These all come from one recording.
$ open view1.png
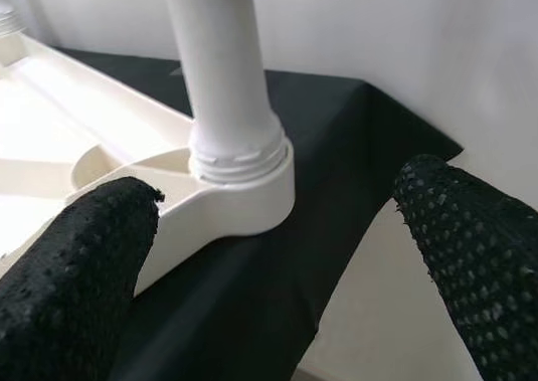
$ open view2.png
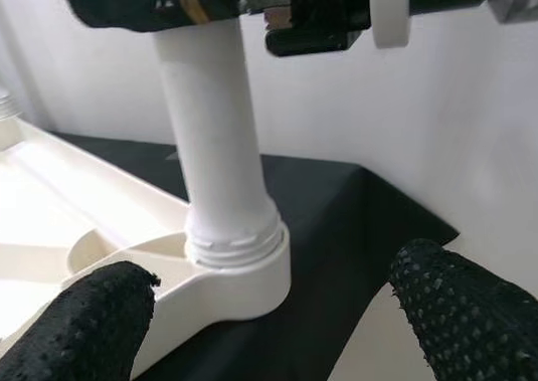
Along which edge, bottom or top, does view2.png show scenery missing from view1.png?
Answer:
Top.
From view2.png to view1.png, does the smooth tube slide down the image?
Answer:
No.
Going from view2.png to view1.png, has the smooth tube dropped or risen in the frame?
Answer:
Risen.
